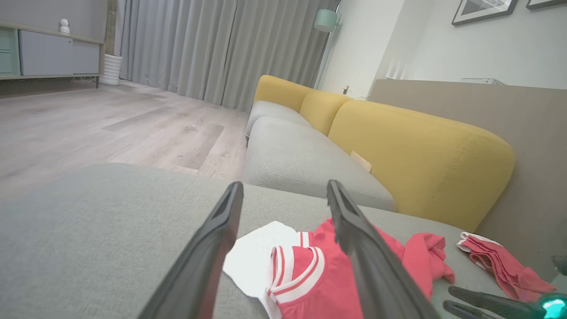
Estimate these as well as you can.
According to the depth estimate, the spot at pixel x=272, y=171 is 73.5 centimetres from the camera.
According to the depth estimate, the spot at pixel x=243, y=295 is 24.2 centimetres from the camera.
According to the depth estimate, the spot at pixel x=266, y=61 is 353.0 centimetres from the camera.
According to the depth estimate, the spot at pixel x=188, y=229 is 30.7 centimetres from the camera.
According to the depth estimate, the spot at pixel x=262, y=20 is 329.4 centimetres from the camera.
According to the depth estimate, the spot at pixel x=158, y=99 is 271.9 centimetres from the camera.
